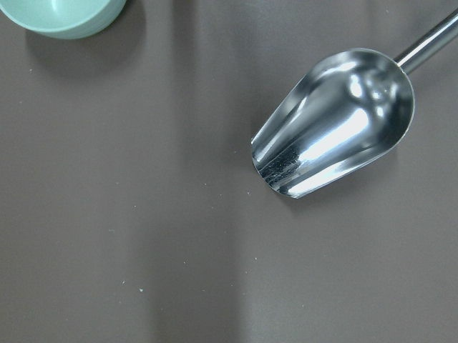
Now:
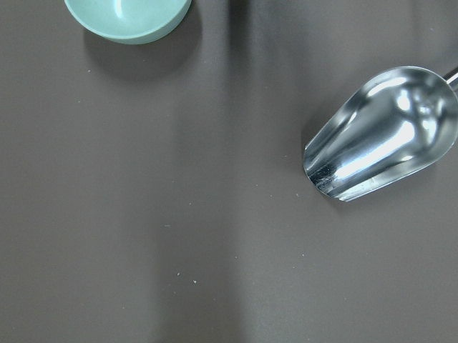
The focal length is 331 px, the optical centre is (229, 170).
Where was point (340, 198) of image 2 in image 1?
[293, 195]
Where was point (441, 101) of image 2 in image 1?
[395, 85]
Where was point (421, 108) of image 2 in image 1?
[374, 93]
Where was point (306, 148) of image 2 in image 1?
[254, 139]
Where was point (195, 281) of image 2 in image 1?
[141, 290]
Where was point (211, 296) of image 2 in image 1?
[158, 306]
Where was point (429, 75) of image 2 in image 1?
[381, 58]
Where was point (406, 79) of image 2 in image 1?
[356, 63]
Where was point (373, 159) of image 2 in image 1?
[325, 151]
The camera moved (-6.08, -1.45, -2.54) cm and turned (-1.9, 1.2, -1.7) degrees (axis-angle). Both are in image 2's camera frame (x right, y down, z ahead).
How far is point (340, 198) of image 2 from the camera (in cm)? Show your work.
Same point in image 1: (293, 195)
Lens distortion: small
Without the rotation = (293, 195) rotated by (1.9, -1.2, 1.7) degrees = (285, 186)
Parallax in x = 285 − 340 = -55 px
Pixels from centre = 285 − 229 = 56 px
Depth = (focal length × move right − pixels from centre × move ahead) / parallax = (331 × (-6.08) − 56 × (-2.54)) / (-55) = (-2012.48 − (-142.24)) / (-55) = -1870.24 / (-55) = 34.0 cm
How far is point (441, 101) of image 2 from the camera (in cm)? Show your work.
Same point in image 1: (395, 85)
Lens distortion: small
Without the rotation = (395, 85) rotated by (1.9, -1.2, 1.7) degrees = (390, 79)
Parallax in x = 390 − 441 = -51 px
Pixels from centre = 390 − 229 = 161 px
Depth = (focal length × move right − pixels from centre × move ahead) / parallax = (331 × (-6.08) − 161 × (-2.54)) / (-51) = (-2012.48 − (-408.94)) / (-51) = -1603.54 / (-51) = 31.4 cm
